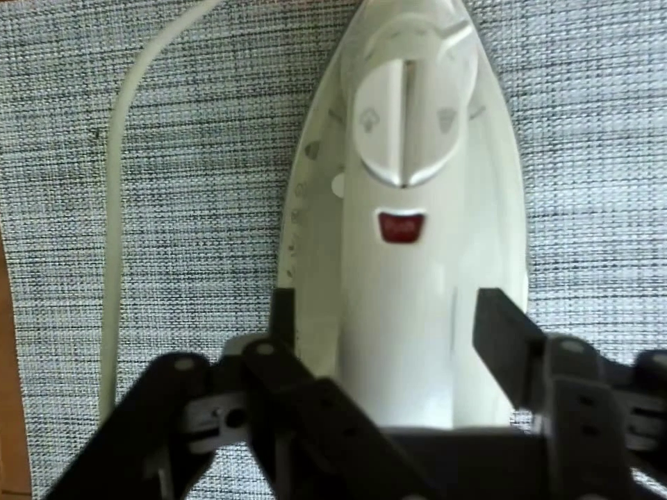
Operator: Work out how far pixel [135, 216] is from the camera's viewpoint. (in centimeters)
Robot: 28.1 centimeters
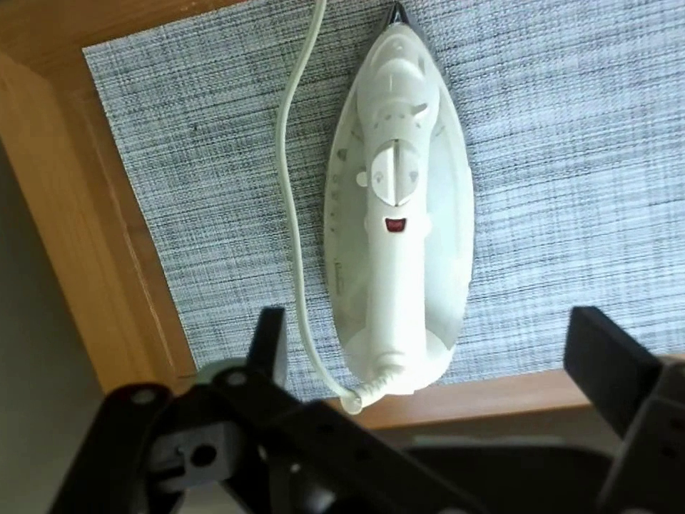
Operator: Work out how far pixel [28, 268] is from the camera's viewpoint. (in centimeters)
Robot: 62.1 centimeters
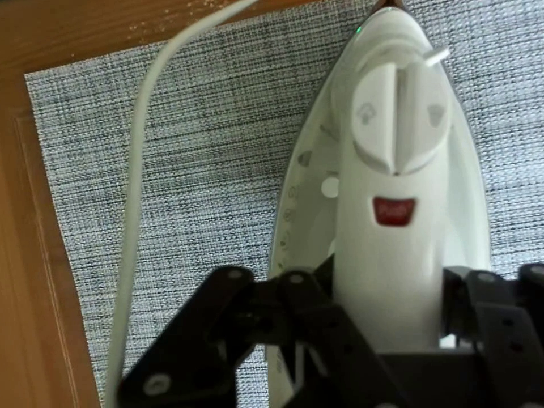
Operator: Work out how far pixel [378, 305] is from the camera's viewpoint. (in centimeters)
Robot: 10.3 centimeters
